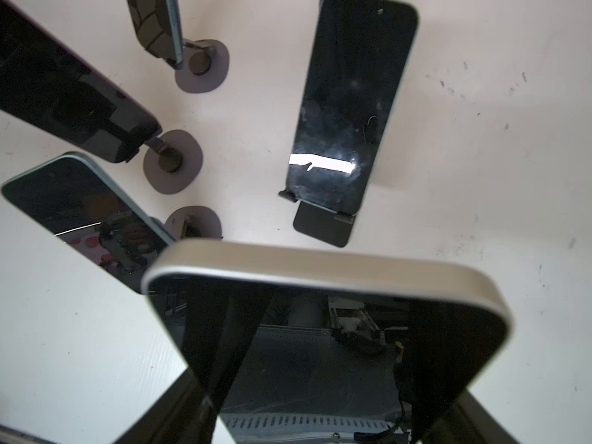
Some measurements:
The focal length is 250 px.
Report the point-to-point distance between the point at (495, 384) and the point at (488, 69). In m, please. Roughly 0.347 m.
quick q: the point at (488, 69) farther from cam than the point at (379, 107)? Yes
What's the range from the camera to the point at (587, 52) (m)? It's roughly 0.270 m from the lens.
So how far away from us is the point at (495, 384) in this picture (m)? Maybe 0.246 m.
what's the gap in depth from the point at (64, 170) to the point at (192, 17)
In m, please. The gap is 0.189 m.
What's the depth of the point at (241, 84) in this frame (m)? That's 0.357 m.
